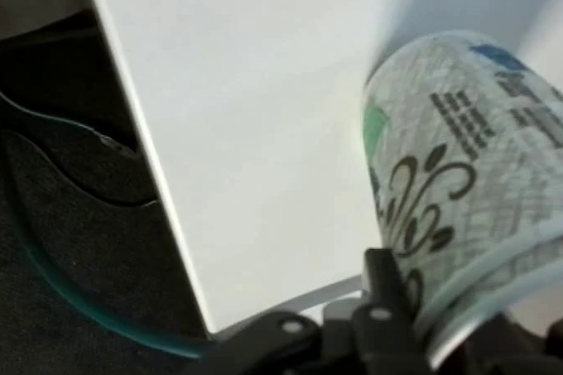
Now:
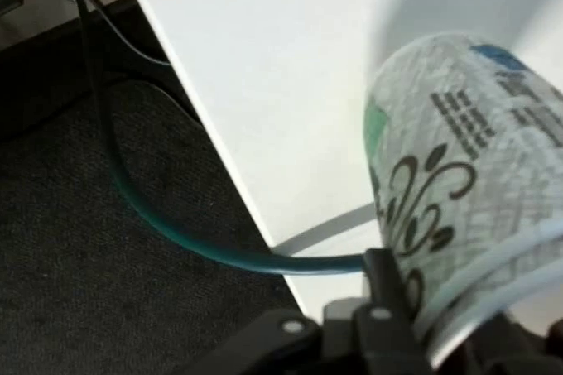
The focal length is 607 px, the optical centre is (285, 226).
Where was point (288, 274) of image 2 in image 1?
hidden
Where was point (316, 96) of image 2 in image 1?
[283, 185]
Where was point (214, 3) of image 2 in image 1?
[201, 90]
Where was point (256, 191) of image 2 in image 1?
[209, 276]
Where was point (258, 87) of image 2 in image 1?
[230, 173]
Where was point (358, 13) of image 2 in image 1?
[334, 111]
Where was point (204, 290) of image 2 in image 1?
[58, 356]
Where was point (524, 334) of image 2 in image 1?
on the gripper
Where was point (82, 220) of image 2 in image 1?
out of view
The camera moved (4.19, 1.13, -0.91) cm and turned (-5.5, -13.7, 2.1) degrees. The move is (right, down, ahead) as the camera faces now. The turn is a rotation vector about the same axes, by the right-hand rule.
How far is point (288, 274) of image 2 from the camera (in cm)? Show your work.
In image 1: hidden, so can't triangulate
Depth by eye: about 29.0 cm
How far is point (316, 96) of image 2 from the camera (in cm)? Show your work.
In image 1: (283, 185)
Lens distortion: small
With the camera's turn undone = (283, 185) rotated by (5.5, 13.7, -2.1) degrees = (429, 121)
Shift in x = 429 - 316 = 113 px
Pixels from centre = 429 - 285 = 144 px
Depth = (focal length * move right - pixels from centre * move ahead) / shift = (607 * 4.19 - 144 * (-0.91)) / 113 = (2543.33 - (-131.04)) / 113 = 2674.37 / 113 = 23.7 cm
